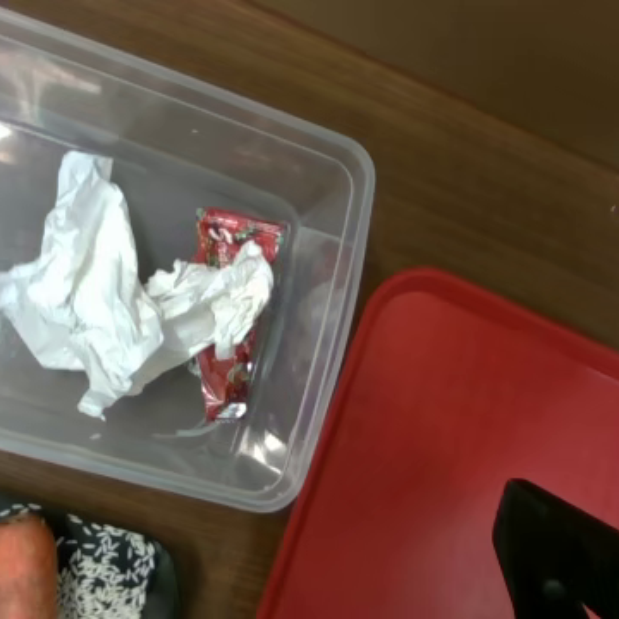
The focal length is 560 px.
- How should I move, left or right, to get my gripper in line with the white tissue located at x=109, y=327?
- Left.
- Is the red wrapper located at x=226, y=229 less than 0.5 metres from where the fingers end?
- Yep.
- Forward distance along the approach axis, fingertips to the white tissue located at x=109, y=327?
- 19.6 centimetres.
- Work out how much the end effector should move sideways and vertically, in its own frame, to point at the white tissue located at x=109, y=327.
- 6.5 centimetres to the left, 6.9 centimetres down.
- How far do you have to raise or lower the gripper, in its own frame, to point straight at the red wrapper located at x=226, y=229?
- 3.5 centimetres down.
